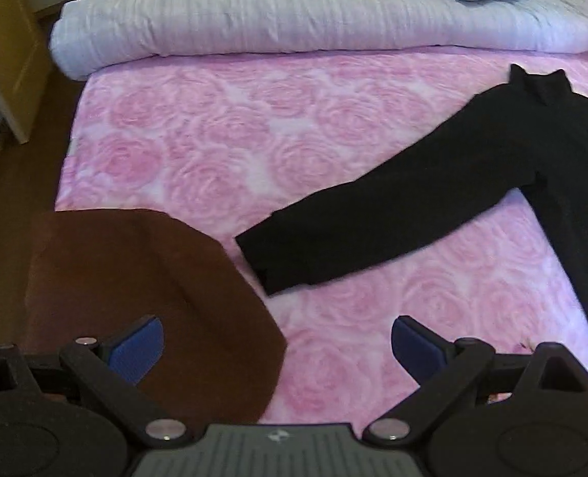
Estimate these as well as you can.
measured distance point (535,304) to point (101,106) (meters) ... 0.779
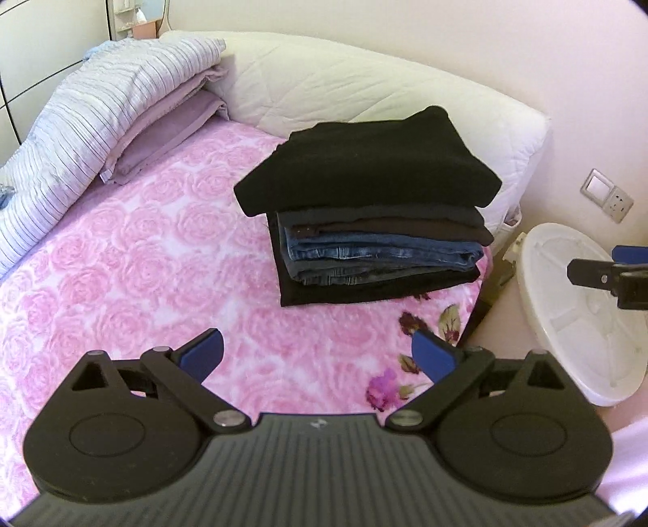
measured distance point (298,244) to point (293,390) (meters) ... 0.211
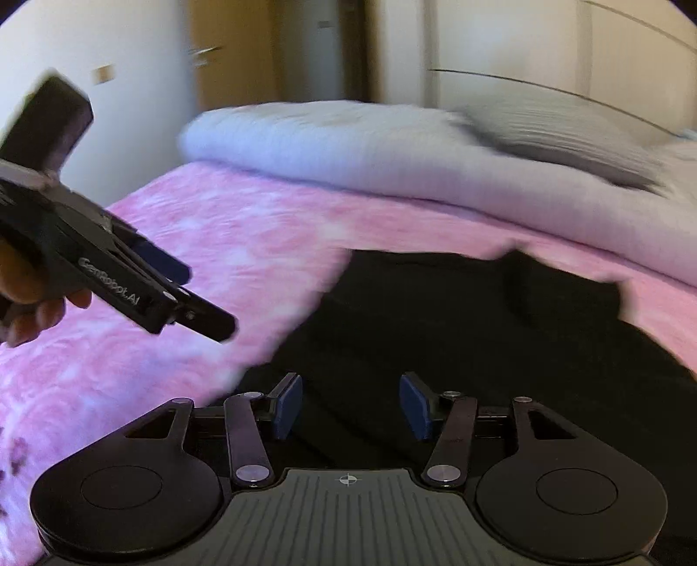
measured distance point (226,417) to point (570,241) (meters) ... 0.515
